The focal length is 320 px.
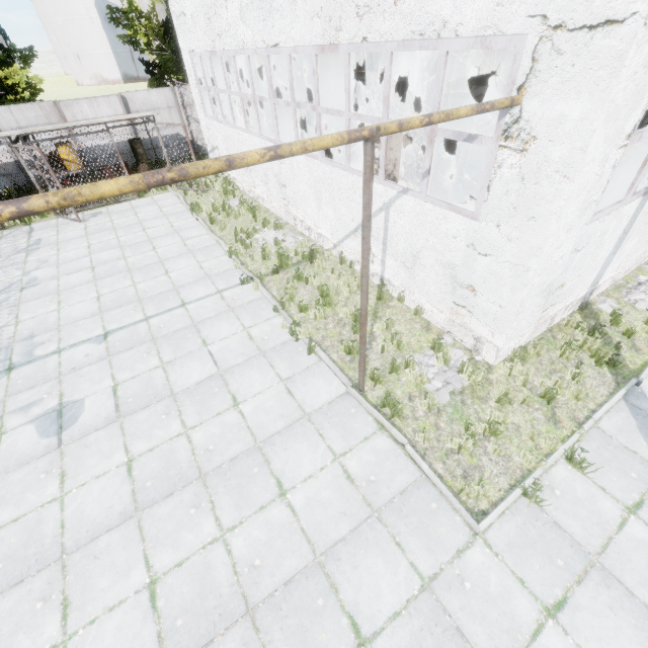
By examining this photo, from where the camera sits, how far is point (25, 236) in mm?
13062

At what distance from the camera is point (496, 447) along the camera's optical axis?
5.28 m

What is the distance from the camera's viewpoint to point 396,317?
8.05 meters

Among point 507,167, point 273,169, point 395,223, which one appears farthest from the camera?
point 273,169

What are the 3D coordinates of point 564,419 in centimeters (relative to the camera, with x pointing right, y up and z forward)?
(426, -169, 573)

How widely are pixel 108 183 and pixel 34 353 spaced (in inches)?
304

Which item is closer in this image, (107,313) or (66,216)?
(107,313)

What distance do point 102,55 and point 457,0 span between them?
103 metres

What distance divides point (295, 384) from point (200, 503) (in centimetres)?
260

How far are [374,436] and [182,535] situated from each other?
328 cm

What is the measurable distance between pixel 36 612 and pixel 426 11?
10077 mm

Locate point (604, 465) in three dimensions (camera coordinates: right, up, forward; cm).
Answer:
(443, -223, 511)

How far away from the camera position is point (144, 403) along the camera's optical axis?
21.4 feet

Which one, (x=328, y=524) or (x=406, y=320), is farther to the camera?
(x=406, y=320)

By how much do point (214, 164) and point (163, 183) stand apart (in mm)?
452

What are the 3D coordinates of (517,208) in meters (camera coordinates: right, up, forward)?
(3.02, 1.81, 5.05)

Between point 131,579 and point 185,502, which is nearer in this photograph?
point 131,579

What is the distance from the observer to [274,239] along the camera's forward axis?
11039 mm

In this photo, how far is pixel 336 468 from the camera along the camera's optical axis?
17.4 ft

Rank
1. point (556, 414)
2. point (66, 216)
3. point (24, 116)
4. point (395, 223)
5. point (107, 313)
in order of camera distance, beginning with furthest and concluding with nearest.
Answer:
point (24, 116) → point (66, 216) → point (107, 313) → point (395, 223) → point (556, 414)

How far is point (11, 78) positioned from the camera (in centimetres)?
1625

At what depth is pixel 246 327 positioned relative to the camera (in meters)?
8.09

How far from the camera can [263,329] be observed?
26.2 ft
